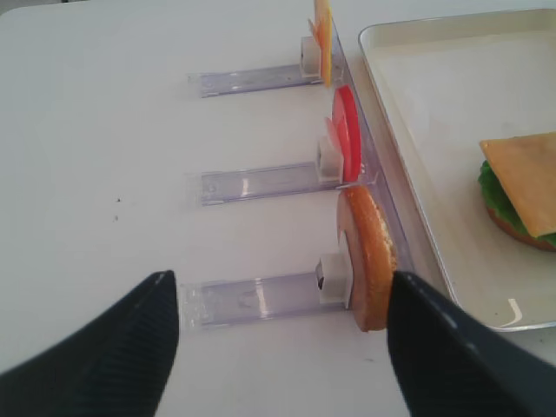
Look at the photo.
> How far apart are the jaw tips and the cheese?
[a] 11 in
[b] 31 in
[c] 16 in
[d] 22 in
[a]
